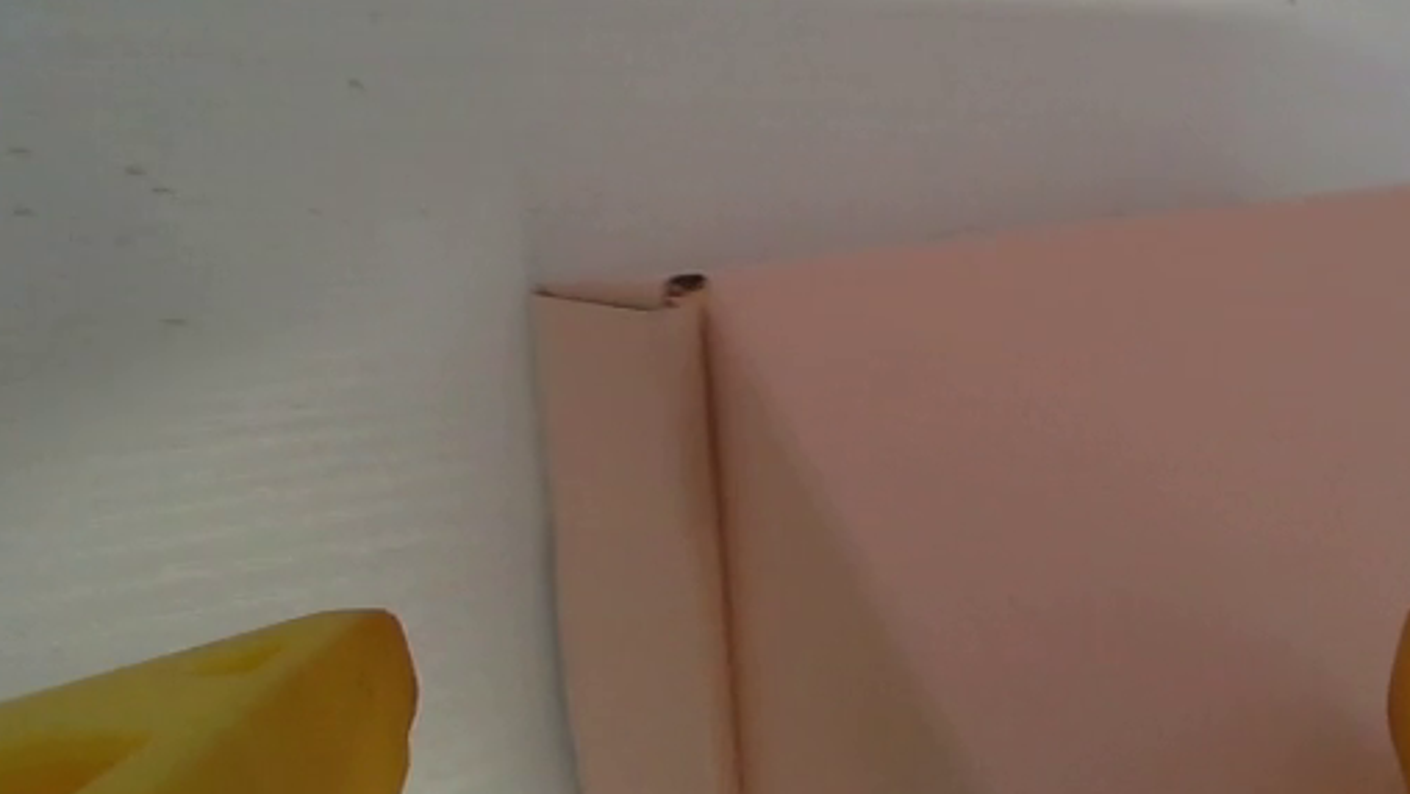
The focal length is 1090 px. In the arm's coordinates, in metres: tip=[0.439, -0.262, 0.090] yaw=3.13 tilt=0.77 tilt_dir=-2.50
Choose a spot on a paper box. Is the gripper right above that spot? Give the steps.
Paper box: at (1039, 576)
Spot straight below the gripper: (743, 597)
Offset right in the picture ≈ 0.018 m
Offset up in the picture ≈ 0.004 m
Picture right, in the arm's axes = (cos(yaw), sin(yaw)) = (cos(3.13), sin(3.13)) = (-1.000, 0.012)
Picture up, in the arm's axes = (-sin(yaw), cos(yaw)) = (-0.012, -1.000)
Move = offset right × picture right + offset up × picture up = 0.018 × (-1.000, 0.012) + 0.004 × (-0.012, -1.000) = (-0.018, -0.004) m
Goal = tip + move = (0.439, -0.262) + (-0.018, -0.004) = (0.421, -0.266) m
Length of the move = √((-0.018)² + (-0.004)²) = 0.018 m
Lined up (within 0.02 m)? 0.018 < 0.02, so yes
